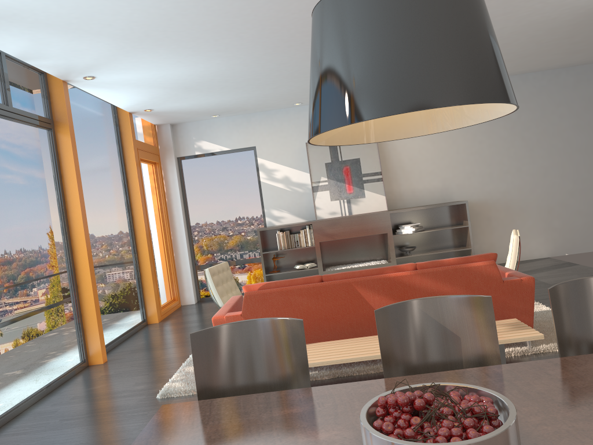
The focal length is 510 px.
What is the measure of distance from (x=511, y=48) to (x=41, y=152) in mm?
5952

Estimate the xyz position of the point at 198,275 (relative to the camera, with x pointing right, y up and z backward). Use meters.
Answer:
(-1.74, -1.02, -9.12)

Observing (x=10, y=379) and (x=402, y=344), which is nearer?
(x=402, y=344)

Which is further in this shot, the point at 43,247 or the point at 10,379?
the point at 43,247

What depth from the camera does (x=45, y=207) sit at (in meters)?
5.28

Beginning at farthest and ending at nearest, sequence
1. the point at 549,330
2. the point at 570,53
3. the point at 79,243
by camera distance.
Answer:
the point at 570,53 > the point at 79,243 > the point at 549,330

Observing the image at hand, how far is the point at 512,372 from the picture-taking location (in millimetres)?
1905

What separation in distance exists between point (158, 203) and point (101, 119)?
6.70ft

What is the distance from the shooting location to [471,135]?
8766 millimetres

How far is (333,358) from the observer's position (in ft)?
11.6

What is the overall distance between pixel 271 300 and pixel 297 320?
2.01 metres

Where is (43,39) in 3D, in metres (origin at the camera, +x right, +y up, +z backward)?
(-2.18, 1.53, -4.42)

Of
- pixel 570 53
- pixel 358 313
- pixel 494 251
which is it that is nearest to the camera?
pixel 358 313

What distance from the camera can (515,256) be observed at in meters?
5.36

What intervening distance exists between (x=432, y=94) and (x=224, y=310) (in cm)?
351

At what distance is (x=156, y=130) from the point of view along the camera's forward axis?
28.9 ft

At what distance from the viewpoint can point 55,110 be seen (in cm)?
562

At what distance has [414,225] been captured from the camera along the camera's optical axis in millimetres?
8299

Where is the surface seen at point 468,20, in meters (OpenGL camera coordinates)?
(0.40, 0.46, -1.20)

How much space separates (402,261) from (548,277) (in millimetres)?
2343

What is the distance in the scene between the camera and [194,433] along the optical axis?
68.6 inches

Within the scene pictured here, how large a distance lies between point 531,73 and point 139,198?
265 inches

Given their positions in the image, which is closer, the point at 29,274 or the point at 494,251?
the point at 29,274
